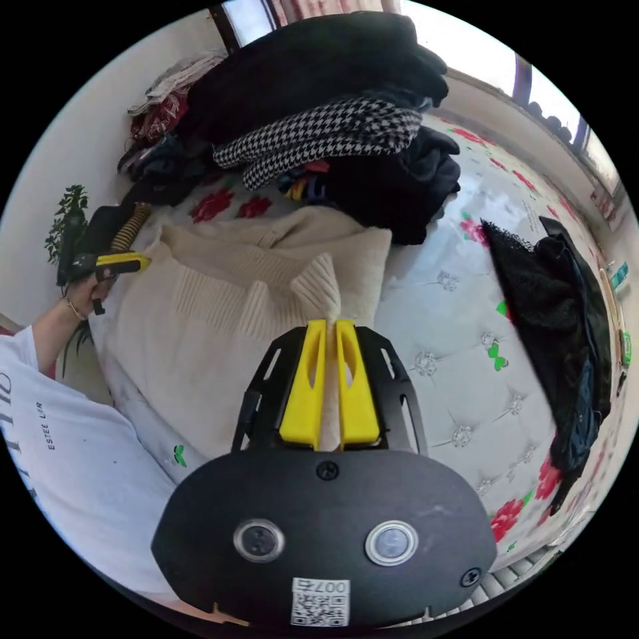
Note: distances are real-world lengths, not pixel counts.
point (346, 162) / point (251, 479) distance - 38 centimetres
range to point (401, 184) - 24 centimetres
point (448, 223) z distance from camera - 37 centimetres
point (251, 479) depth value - 4 centimetres
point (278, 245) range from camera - 35 centimetres
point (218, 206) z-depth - 50 centimetres
